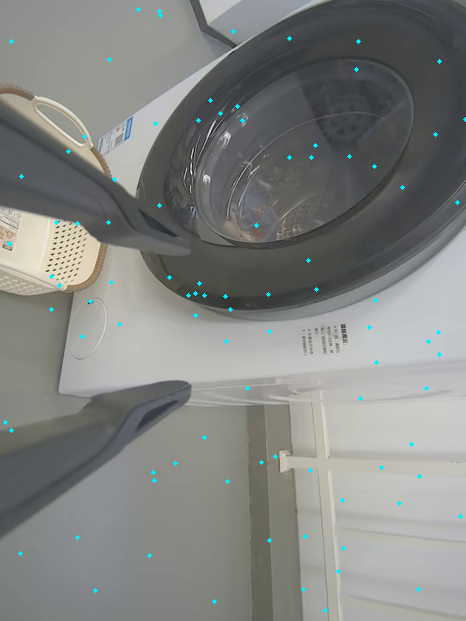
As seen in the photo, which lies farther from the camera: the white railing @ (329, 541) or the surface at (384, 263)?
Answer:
The white railing @ (329, 541)
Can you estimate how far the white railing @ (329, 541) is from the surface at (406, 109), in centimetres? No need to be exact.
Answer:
117 cm
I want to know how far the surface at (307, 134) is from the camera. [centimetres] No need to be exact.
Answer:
48 cm
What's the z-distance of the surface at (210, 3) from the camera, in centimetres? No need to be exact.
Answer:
134 cm
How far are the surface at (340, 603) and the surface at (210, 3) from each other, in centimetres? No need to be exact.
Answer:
233 cm
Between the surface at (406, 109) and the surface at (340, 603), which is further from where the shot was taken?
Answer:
The surface at (340, 603)
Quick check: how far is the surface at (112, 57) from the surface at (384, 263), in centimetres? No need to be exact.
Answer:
96 cm
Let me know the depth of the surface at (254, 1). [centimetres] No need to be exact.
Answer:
135 cm
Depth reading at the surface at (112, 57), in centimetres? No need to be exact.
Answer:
82 cm
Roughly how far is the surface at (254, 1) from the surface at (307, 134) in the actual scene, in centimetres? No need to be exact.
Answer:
140 cm
